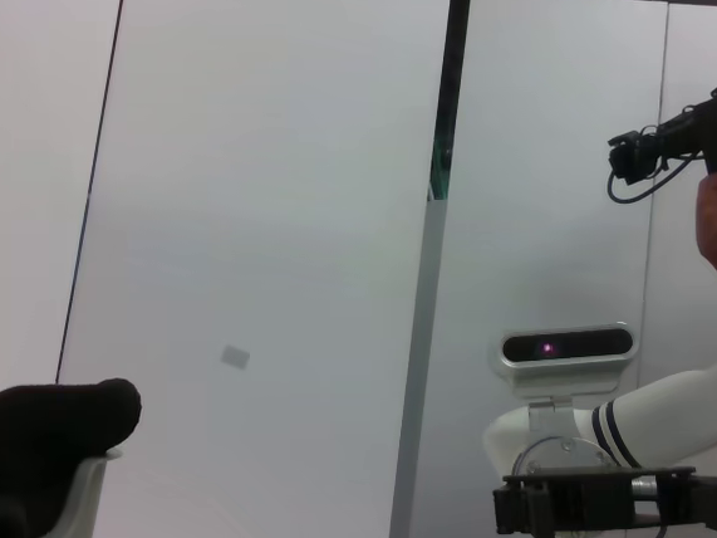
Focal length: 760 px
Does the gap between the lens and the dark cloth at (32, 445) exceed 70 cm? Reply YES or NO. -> NO
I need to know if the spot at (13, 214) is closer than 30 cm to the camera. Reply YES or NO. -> NO
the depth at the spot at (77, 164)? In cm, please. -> I'd estimate 85.2 cm.
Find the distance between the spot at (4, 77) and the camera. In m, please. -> The spot at (4, 77) sits about 0.723 m away.
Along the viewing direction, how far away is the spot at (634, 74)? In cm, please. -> 159.2 cm from the camera.
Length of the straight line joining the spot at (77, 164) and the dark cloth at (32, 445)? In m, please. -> My estimate is 0.543 m.
